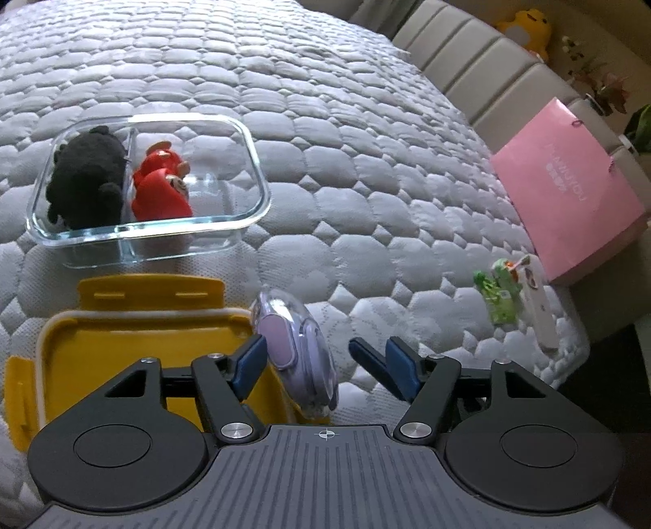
200 mm: is the spot at pixel (382, 141) farther than that from the camera? Yes or no?
Answer:
Yes.
camera to the spot at pixel (264, 121) distance pls
(in mm) Just the number.
Answer:
364
Give the depth of the spot at pixel (191, 258) relative to the camera. (in mm) Just the number.
Answer:
233
How far away from the viewer does the spot at pixel (551, 167) sit in mm? Just the number.
Answer:
482
is the spot at pixel (460, 87) closer than 2000 mm to the camera
Yes or no?
Answer:
Yes.
distance camera the spot at pixel (261, 180)
(in mm) Just the number.
Answer:
234
